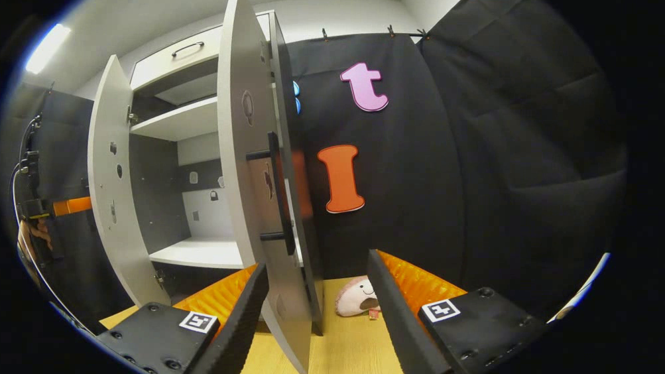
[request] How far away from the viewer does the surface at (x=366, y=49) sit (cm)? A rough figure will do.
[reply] ~68cm
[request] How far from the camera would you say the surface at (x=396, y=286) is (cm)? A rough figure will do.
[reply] ~10cm
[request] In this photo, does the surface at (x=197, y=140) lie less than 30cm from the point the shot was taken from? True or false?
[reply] false
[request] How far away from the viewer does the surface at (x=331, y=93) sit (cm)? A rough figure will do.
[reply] ~69cm
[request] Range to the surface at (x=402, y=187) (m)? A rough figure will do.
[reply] ~0.70m
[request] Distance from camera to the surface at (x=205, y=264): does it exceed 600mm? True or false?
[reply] false
